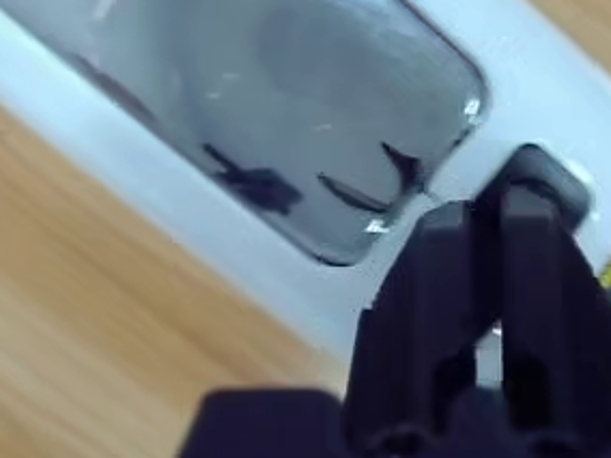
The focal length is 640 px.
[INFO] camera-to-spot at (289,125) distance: 129 millimetres
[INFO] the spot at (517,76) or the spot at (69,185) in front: The spot at (517,76)
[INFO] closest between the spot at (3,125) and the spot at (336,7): The spot at (336,7)
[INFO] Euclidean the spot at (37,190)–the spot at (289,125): 279 millimetres
